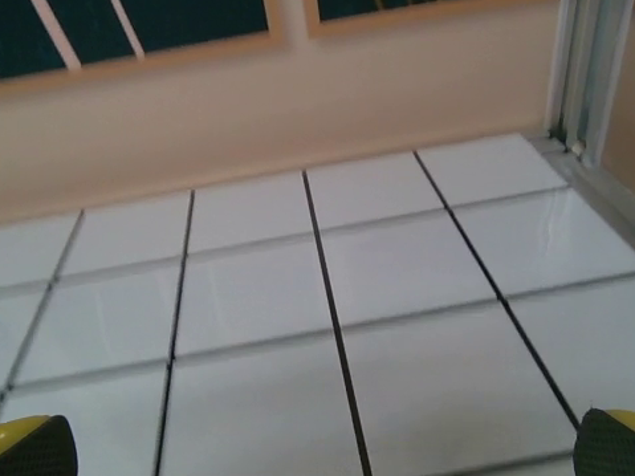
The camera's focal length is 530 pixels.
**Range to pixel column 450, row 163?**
Somewhere near 17.7 in.

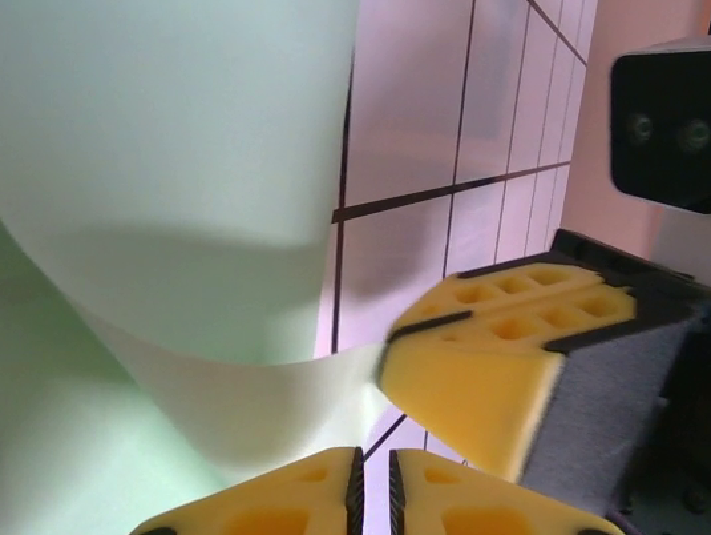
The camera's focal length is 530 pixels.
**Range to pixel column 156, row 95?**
Somewhere near 3.6 in.

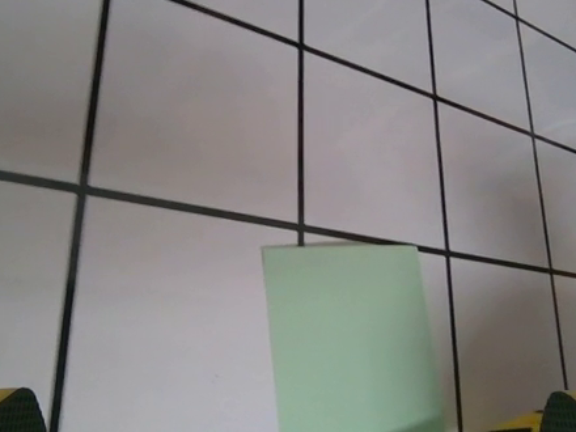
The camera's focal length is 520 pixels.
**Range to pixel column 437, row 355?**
Somewhere near 10.8 in.

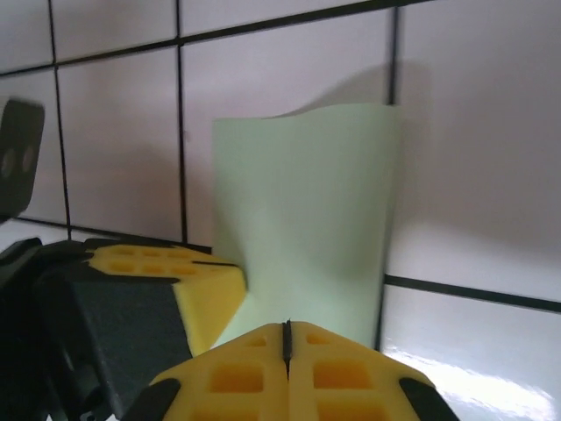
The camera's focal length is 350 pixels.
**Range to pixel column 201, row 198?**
Somewhere near 6.7 in.

